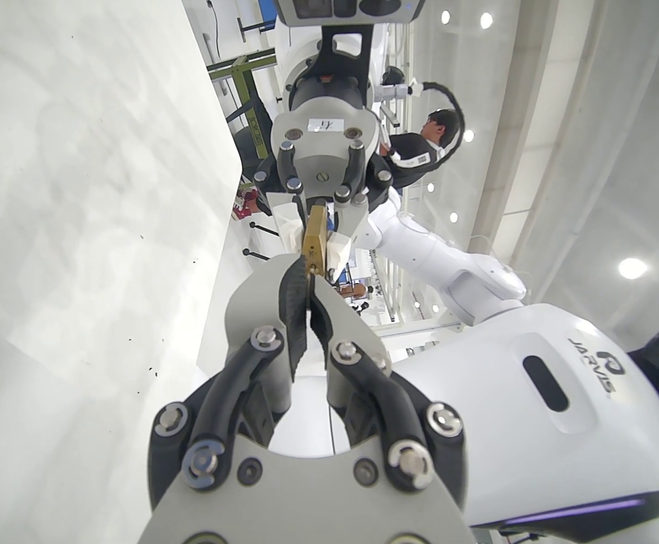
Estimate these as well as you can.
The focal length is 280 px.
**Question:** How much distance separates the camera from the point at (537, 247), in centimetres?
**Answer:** The point at (537, 247) sits about 376.1 cm away.

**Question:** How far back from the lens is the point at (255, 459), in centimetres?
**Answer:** About 5.9 cm.

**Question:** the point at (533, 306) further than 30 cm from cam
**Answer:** Yes

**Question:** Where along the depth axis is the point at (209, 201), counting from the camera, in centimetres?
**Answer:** Maybe 42.3 cm.

